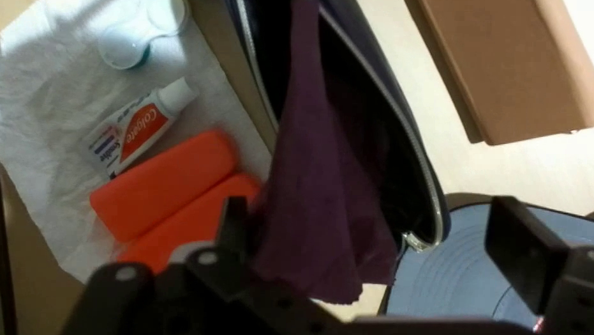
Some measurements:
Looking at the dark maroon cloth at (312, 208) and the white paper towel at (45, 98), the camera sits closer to the dark maroon cloth.
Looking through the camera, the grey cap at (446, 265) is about 12.3 inches away.
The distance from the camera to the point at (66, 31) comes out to 12.2 inches.
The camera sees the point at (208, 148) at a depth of 12.0 inches.
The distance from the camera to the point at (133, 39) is 11.8 inches.
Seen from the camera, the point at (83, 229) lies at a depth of 13.3 inches.
